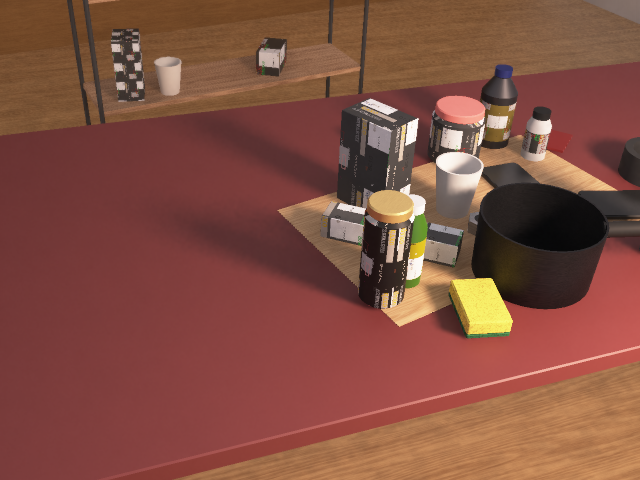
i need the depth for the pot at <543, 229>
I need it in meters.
1.12
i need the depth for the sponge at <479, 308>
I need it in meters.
0.96
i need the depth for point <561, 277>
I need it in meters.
0.97
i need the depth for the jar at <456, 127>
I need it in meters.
1.25
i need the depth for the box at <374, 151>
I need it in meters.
1.11
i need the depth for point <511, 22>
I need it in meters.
4.45
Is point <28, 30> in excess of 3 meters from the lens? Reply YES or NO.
YES
